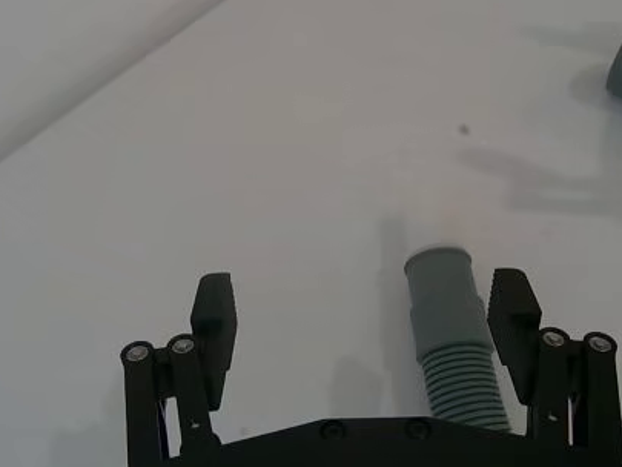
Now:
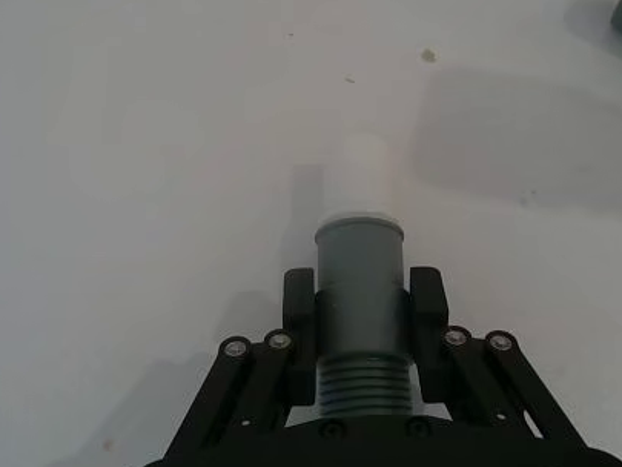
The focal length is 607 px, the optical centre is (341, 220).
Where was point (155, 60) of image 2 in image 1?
[257, 154]
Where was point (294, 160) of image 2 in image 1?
[366, 217]
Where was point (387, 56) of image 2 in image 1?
[431, 133]
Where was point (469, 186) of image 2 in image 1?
[503, 225]
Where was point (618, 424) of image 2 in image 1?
out of view
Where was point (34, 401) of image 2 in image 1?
hidden
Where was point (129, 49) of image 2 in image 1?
[237, 148]
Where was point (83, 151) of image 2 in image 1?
[211, 224]
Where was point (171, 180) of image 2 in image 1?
[276, 239]
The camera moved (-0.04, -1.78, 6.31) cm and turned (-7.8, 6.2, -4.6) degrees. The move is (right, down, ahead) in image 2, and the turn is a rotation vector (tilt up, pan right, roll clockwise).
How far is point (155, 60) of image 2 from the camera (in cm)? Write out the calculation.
Match in image 1: (257, 154)
Lens distortion: small
Without the rotation = (257, 154) rotated by (7.8, -6.2, 4.6) degrees = (195, 57)
Parallax in x = 195 - 155 = 40 px
Pixels from centre = 195 - 341 = -146 px
Depth = (focal length * move right - pixels from centre * move ahead) / parallax = (607 * (-0.04) - (-146) * 6.31) / 40 = (-24.28 - (-921.26)) / 40 = 896.98 / 40 = 22.4 cm
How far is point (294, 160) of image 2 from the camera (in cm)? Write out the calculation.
Match in image 1: (366, 217)
Lens distortion: small
Without the rotation = (366, 217) rotated by (7.8, -6.2, 4.6) degrees = (304, 133)
Parallax in y = 133 - 160 = -27 px
Pixels from centre = 133 - 220 = -87 px
Depth = (focal length * move down - pixels from centre * move ahead) / parallax = (607 * (-1.78) - (-87) * 6.31) / (-27) = (-1080.46 - (-548.97)) / (-27) = -531.49 / (-27) = 19.7 cm
